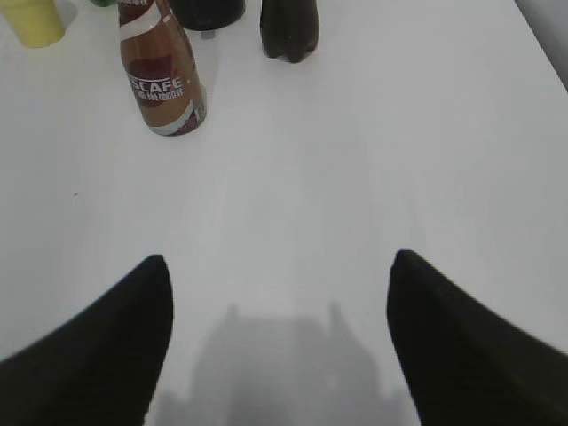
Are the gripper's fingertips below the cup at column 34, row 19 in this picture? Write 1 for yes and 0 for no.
1.

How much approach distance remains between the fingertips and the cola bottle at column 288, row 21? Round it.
In the pointing direction, the distance still to close between the jaws and the cola bottle at column 288, row 21 is 12 inches.

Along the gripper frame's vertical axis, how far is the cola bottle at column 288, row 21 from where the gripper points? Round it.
The up/down offset of the cola bottle at column 288, row 21 from the tool axis, in the gripper's frame, is 2 inches up.

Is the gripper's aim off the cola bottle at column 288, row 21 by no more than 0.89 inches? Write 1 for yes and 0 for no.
0

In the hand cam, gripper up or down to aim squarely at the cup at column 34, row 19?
In the camera picture, the vertical way to aim at the cup at column 34, row 19 is up.

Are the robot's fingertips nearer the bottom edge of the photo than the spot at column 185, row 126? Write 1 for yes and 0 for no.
1.

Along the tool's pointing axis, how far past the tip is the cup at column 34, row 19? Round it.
The forward distance from the fingertips along the gripper's pointing direction to the cup at column 34, row 19 is 15 inches.

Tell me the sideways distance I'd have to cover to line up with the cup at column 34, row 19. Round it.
Taken left-right from the claw, the cup at column 34, row 19 is located 9 inches to the left.

